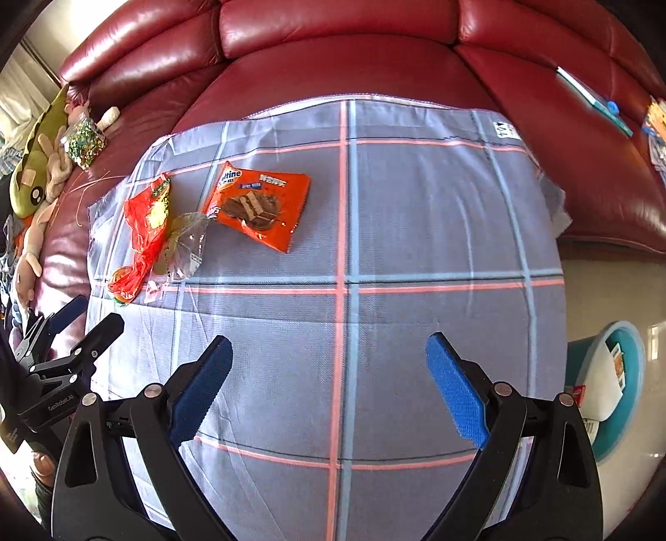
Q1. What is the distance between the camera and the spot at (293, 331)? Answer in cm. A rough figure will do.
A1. 20

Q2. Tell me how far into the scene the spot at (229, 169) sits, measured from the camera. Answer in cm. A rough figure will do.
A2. 23

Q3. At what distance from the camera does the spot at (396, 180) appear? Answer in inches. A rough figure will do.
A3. 9

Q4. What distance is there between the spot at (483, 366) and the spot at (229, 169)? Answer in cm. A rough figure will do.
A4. 29

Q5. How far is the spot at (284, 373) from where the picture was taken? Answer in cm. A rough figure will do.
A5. 19

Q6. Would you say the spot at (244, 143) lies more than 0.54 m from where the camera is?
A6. no

